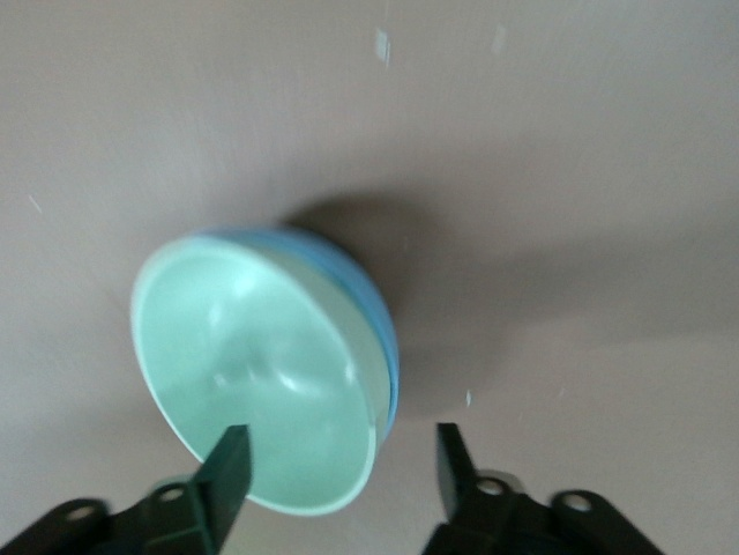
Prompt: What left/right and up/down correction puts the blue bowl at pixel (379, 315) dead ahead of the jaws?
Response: right 0.014 m, then up 0.039 m

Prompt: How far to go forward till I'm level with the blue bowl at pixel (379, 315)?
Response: 0.043 m

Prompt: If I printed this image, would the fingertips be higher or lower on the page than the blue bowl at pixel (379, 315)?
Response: lower

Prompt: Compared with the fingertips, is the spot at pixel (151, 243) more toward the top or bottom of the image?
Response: top

